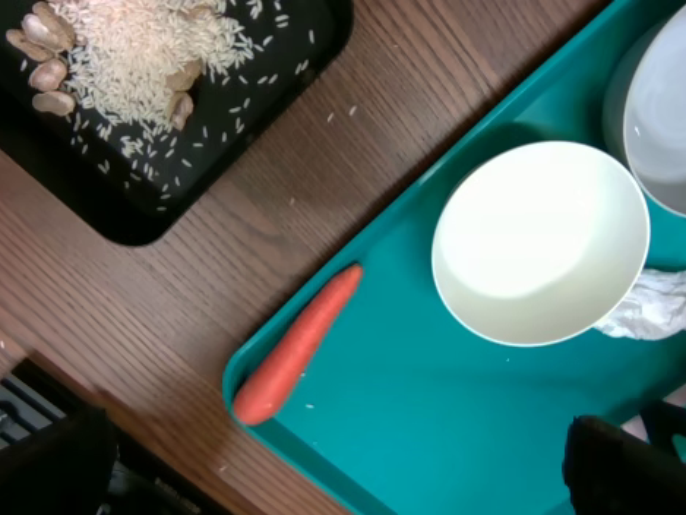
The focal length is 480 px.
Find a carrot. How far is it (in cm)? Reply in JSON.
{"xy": [266, 389], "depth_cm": 31.6}
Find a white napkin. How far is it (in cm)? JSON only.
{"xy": [676, 302], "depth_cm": 30.7}
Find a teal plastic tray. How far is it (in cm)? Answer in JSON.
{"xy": [424, 436], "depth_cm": 36.6}
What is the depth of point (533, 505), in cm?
39.0
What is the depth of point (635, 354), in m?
0.340
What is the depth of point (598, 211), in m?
0.277
